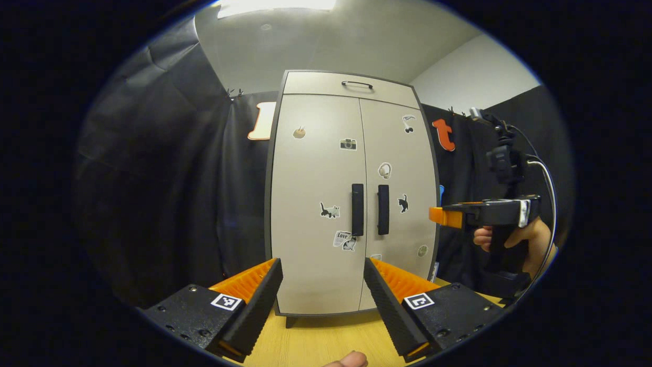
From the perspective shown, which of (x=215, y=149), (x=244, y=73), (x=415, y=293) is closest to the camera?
(x=415, y=293)

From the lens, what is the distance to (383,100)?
18.99 inches

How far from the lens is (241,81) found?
1620mm

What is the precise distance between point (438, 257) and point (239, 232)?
116.2cm

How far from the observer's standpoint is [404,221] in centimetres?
40.6

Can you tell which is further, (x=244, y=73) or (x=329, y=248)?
(x=244, y=73)

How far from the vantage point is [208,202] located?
25.44 inches

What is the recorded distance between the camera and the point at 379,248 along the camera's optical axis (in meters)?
0.387

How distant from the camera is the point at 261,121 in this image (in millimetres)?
802

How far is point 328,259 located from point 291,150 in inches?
12.65

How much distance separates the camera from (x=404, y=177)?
1.405ft

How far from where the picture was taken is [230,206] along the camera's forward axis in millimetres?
736

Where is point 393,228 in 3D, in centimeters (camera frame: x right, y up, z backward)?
(17.7, -13.3, -39.9)

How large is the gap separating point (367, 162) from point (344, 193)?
11.0 cm

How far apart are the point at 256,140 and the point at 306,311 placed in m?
0.851

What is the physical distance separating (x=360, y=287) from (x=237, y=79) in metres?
2.520

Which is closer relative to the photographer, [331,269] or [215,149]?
[331,269]

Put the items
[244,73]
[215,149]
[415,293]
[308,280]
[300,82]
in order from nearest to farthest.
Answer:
[415,293] → [308,280] → [300,82] → [215,149] → [244,73]

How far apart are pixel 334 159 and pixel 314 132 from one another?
0.332 feet

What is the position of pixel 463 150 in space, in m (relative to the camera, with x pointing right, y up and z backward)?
(0.834, 0.232, -0.750)

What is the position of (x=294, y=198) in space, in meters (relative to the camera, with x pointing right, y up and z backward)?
(-0.075, -0.040, -0.392)

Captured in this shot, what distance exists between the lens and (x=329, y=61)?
1.540 metres

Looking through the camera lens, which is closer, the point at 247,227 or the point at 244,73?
the point at 247,227
